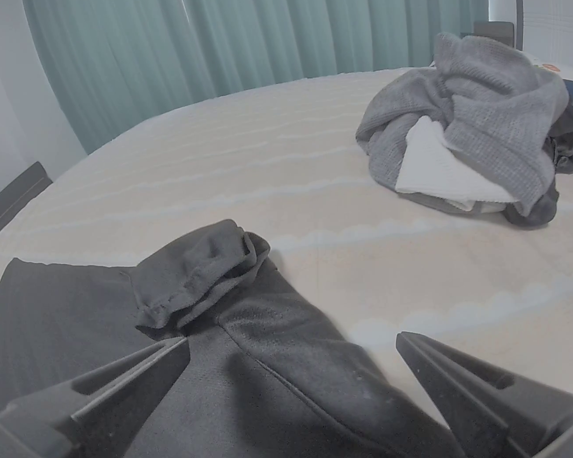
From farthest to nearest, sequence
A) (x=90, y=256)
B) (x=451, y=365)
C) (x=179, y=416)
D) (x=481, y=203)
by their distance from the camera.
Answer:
(x=90, y=256), (x=481, y=203), (x=179, y=416), (x=451, y=365)

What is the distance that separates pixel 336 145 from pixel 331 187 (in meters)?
0.10

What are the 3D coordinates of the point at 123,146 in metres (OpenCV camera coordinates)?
(-0.588, -0.295, 0.684)

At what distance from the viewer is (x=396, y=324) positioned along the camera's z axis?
115 mm

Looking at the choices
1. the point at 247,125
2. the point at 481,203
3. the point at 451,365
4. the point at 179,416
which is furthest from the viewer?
the point at 247,125

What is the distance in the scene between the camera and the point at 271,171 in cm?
27.2

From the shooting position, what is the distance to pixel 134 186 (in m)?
0.35

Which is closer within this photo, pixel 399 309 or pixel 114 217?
pixel 399 309

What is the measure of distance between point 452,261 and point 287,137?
0.29 m

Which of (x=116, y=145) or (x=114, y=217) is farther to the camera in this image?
(x=116, y=145)

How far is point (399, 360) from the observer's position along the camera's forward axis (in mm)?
100

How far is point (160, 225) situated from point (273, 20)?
1.34m

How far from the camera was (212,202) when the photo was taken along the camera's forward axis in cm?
24.8

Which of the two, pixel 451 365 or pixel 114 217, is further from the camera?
pixel 114 217

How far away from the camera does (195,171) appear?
0.32m

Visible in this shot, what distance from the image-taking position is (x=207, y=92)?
4.278 feet

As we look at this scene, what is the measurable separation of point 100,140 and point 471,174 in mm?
2574

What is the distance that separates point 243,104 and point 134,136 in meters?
0.50

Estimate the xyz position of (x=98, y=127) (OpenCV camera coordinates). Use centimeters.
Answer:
(-169.9, -90.8, 159.2)

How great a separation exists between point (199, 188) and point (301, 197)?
14.2 cm

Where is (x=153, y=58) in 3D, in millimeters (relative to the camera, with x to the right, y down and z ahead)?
(-893, -1135, 1167)

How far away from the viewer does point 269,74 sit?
1181 mm

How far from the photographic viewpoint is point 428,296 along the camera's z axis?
0.397 ft
